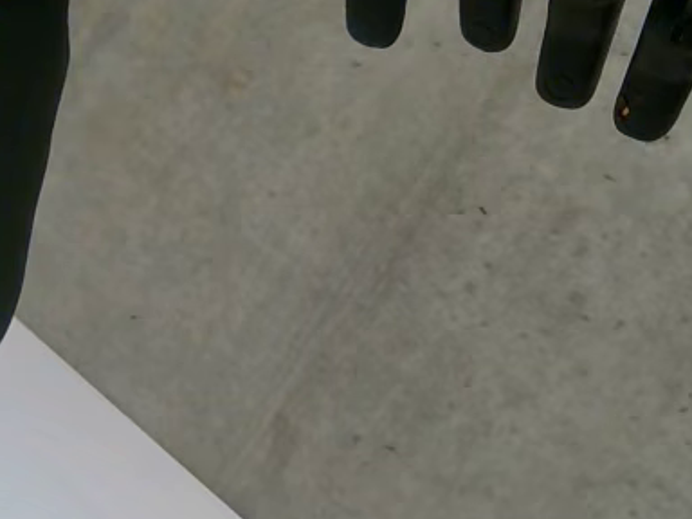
Q: What distance separates the point at x=518, y=236 from the camera in inches? Roughly is fine.
A: 28 in
Q: What's the camera depth reading for the point at x=406, y=343 in inches? Roughly is fine.
A: 29 in
Q: What is the range offset of the point at x=98, y=134 behind the point at x=94, y=510 in inches? Roughly is fine.
A: 10 in
Q: Estimate depth: the point at x=563, y=110. Report lengths in inches. Roughly is fine.
A: 28 in
Q: How far does the point at x=415, y=316 sit from the point at x=406, y=343 in inches? Roughly is fine.
A: 1 in
Q: Quick one: depth of the point at x=276, y=453 in inches? Roughly is fine.
A: 31 in
